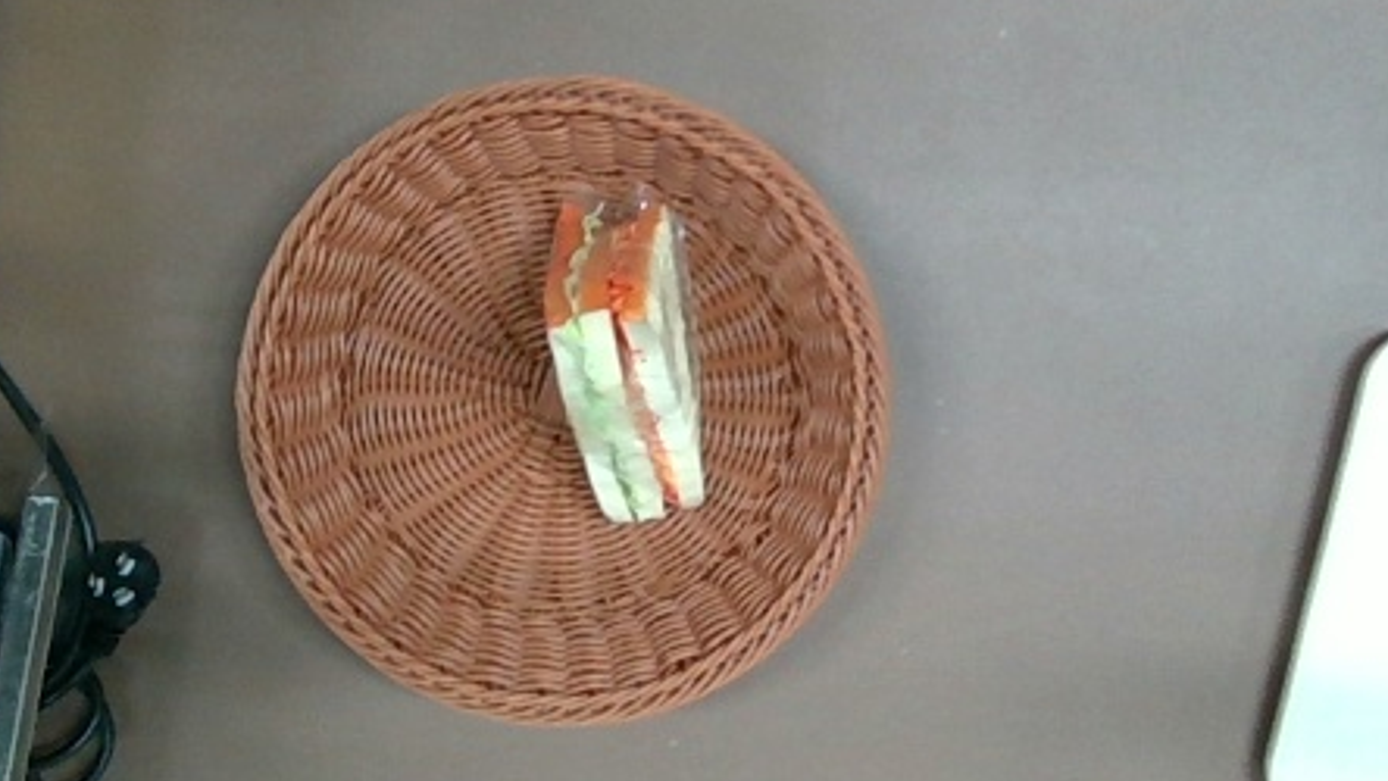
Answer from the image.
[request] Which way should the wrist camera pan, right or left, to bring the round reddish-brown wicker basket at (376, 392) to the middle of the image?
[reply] Left.
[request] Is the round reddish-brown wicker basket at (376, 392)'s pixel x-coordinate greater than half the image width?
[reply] No.
